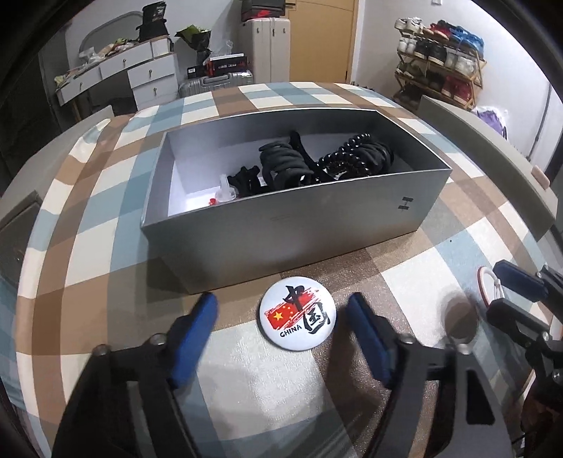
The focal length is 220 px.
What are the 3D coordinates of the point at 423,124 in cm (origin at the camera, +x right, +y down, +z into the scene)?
(28.8, -23.7, 32.7)

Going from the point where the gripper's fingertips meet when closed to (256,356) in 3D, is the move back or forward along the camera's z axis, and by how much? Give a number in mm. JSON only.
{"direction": "back", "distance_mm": 27}

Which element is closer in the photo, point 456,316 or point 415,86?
point 456,316

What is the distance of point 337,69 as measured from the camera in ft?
5.718

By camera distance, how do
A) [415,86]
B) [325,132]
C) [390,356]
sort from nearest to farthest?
[390,356] → [325,132] → [415,86]

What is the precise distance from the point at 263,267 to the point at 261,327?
0.034m

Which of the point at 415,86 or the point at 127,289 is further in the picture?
the point at 415,86

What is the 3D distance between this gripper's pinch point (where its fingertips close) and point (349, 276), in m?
0.045

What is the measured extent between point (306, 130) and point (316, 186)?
0.103 m

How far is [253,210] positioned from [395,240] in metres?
0.119

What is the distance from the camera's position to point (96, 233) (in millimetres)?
151

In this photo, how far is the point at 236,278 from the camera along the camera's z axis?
123 millimetres

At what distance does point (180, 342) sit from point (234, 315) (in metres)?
0.050

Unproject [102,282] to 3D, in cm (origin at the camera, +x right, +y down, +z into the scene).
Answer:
(-13.9, 3.2, 12.3)

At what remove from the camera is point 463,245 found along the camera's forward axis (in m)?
0.149

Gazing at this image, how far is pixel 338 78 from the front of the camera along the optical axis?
1.839 meters

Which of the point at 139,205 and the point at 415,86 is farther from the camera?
the point at 415,86

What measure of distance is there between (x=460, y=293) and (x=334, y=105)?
1.175 feet

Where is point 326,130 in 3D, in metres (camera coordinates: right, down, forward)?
(0.038, -0.094, 0.167)

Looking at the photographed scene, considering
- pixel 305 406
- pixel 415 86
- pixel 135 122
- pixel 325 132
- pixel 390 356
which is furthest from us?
pixel 415 86

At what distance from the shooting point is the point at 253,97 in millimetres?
350

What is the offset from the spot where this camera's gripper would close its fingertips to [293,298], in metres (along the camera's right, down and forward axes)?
(0.007, -0.003, -0.014)

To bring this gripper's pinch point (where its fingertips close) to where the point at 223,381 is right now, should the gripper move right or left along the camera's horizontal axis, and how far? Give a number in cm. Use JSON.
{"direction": "left", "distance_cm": 3.1}

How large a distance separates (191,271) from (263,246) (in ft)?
0.129

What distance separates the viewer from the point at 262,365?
0.330 feet

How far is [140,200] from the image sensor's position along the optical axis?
17.6 cm

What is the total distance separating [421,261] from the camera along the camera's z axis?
0.459 ft
